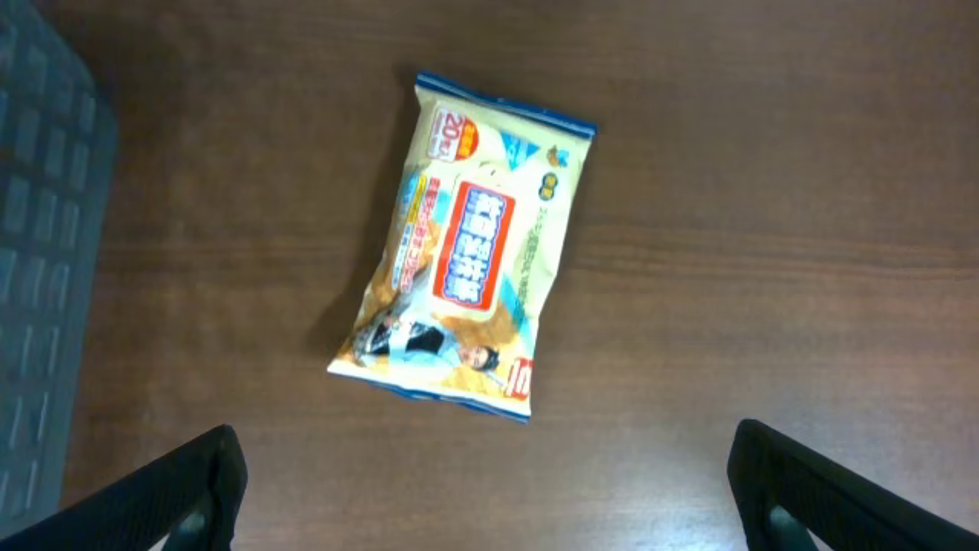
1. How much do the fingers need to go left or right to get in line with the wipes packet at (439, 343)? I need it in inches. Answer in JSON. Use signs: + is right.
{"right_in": -1.3}
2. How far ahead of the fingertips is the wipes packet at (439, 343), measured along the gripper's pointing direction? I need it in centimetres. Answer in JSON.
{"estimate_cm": 19.8}
